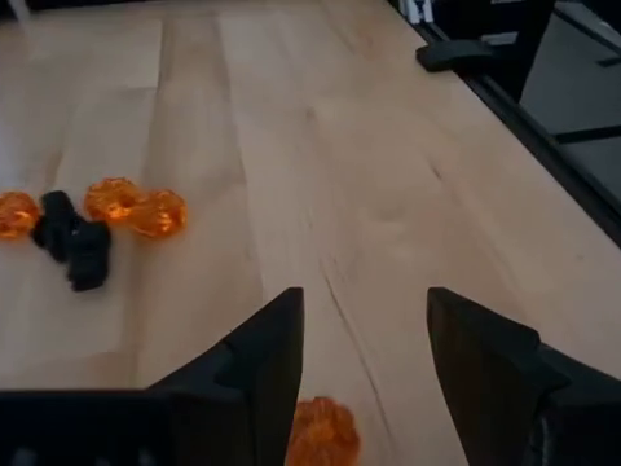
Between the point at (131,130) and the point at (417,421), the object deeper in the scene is the point at (131,130).
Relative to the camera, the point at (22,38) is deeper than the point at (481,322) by 0.268 meters.
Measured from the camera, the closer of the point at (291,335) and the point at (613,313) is the point at (291,335).
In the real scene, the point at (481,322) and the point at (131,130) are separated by 0.233 meters, point to point.
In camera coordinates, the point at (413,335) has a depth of 0.150 meters.
